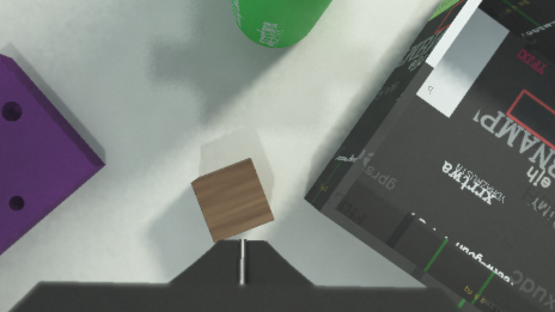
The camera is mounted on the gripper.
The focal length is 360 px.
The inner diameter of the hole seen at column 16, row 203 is 0.008 m.
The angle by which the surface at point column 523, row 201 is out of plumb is 90 deg.
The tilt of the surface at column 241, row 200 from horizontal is 0 deg.
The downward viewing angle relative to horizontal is 84 deg.
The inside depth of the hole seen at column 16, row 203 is 0.010 m.
